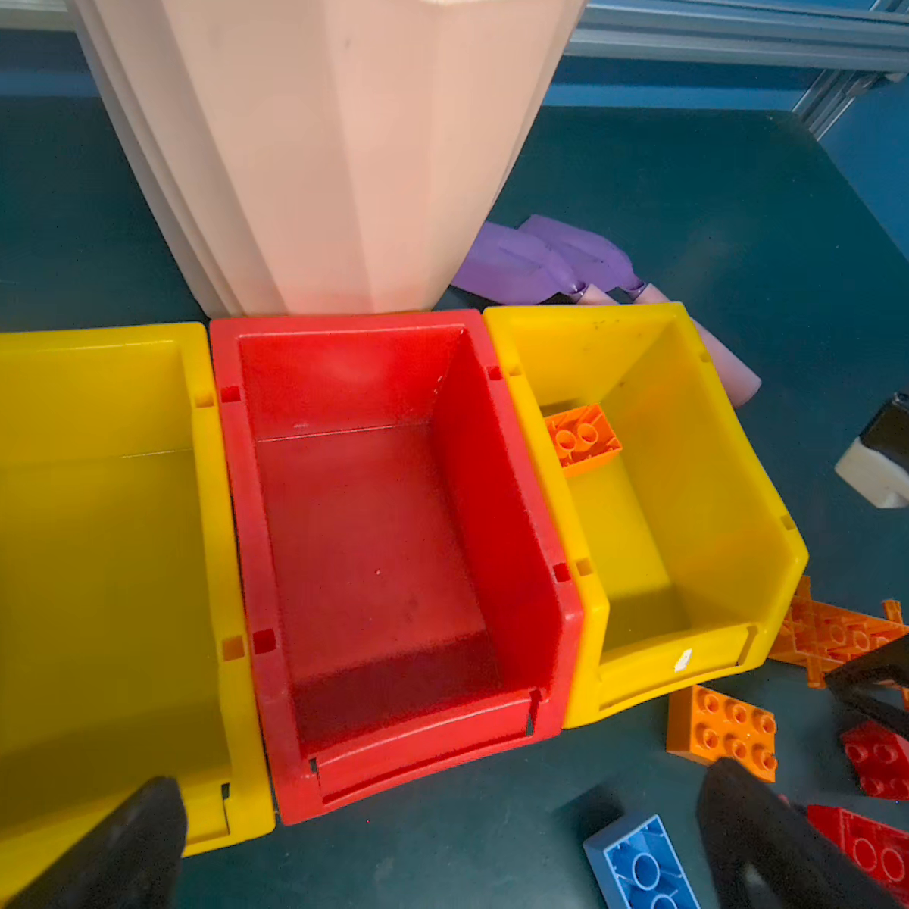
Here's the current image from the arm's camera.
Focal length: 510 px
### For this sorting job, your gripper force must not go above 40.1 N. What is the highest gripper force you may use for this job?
40.1 N

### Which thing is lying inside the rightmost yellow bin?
An orange toy brick

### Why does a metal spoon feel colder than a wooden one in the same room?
Metal conducts heat away from the hand faster than wood does.

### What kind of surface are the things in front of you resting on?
They are on a flat, dark green surface.

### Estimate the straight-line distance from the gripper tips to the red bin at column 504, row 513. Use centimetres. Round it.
The gap between the jaw tips and the red bin at column 504, row 513 is about 14 centimetres.

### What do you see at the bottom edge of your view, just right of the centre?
A blue toy brick

